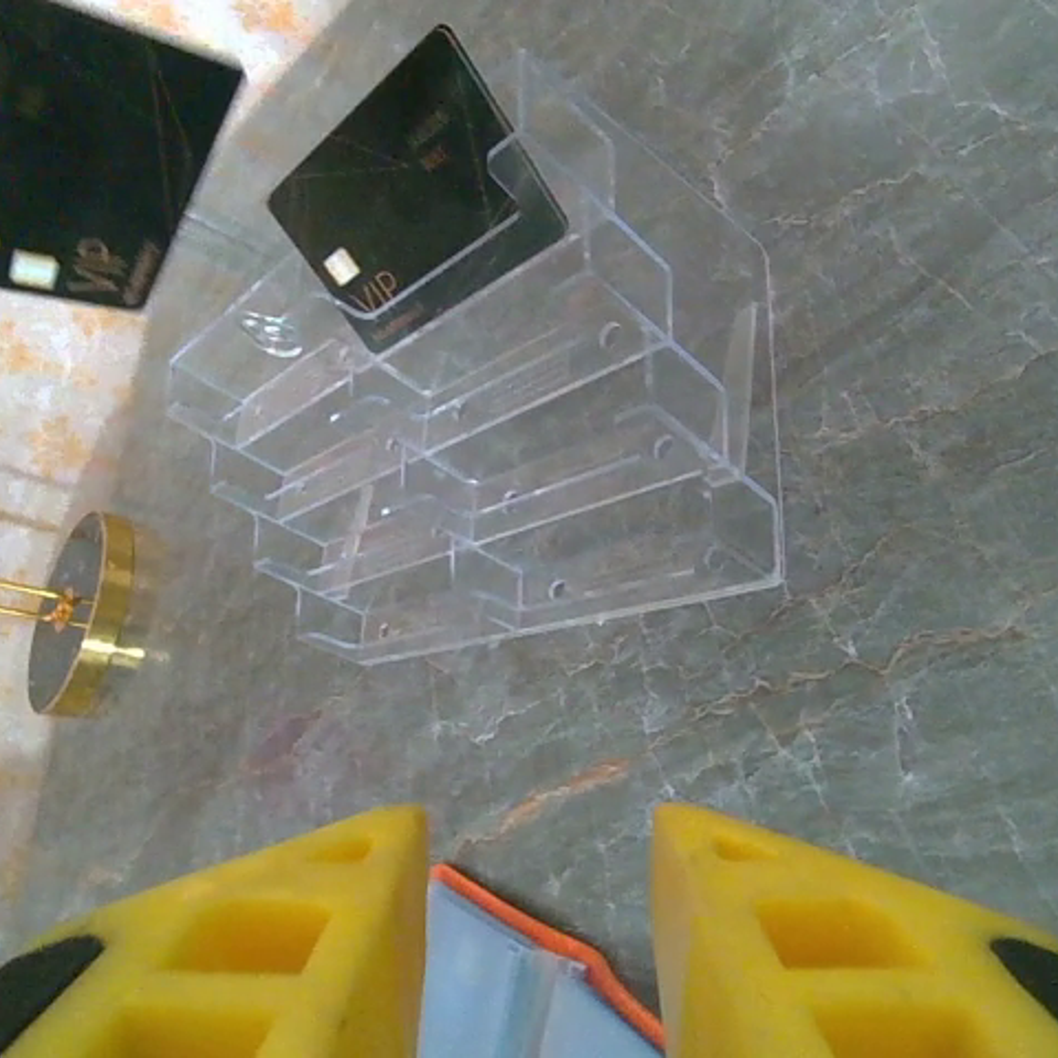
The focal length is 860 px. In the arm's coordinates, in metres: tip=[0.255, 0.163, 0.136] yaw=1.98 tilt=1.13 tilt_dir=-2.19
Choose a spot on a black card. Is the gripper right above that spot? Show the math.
Black card: at (73, 122)
Going straight down, the gripper lands at: (1001, 874)
Error right in the picture ~ -0.074 m
Error up in the picture ~ 0.133 m
Picture right, in the arm's axes = (cos(yaw), sin(yaw)) = (cos(1.98), sin(1.98)) = (-0.398, 0.917)
Picture up, in the arm's axes = (-sin(yaw), cos(yaw)) = (-0.917, -0.398)
Move = error right * picture right + error up * picture up = -0.074 * (-0.398, 0.917) + 0.133 * (-0.917, -0.398) = (-0.093, -0.121) m
New position = tip + move = (0.255, 0.163) + (-0.093, -0.121) = (0.162, 0.042) m
Length of the move = sqrt((-0.093)**2 + (-0.121)**2) = 0.153 m
Lined up (within 0.02 m)? 0.153 >= 0.02, so no
